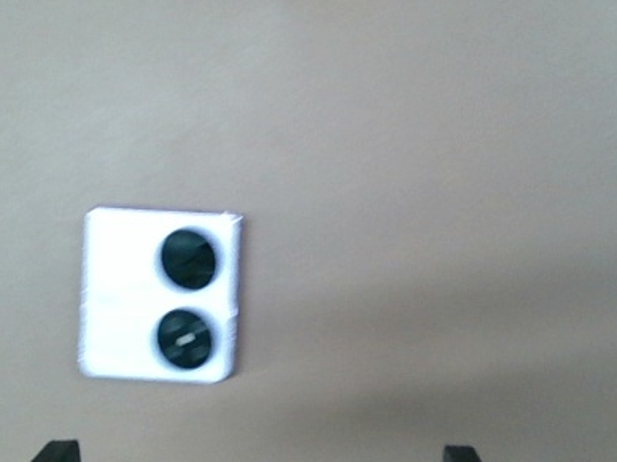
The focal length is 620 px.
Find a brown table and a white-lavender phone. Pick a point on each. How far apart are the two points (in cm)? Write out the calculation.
Brown table: at (511, 91), depth ≈ 32.3 cm
White-lavender phone: at (159, 294), depth ≈ 31.1 cm
Offset in the image plane ≈ 21.0 cm
Depth offset = 32.3 − 31.1 = 1.2 cm
Total distance = √(offset in the image plane² + depth offset²) = √(21.0² + 1.2²) = 21.0 cm
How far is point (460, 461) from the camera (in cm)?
13.7
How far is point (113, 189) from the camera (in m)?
0.32
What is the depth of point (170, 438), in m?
0.33
